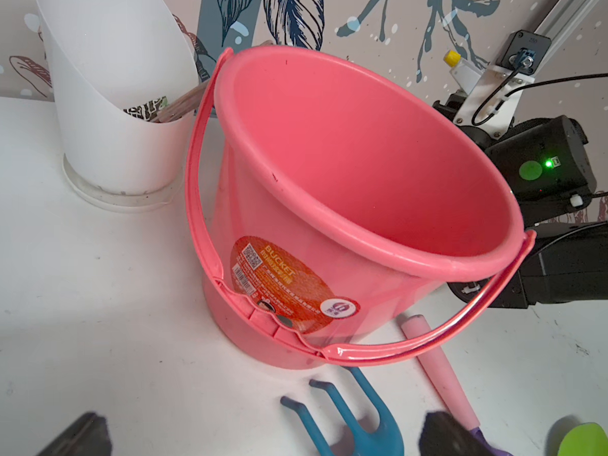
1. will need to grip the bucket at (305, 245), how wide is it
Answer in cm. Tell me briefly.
Probably around 21.6 cm.
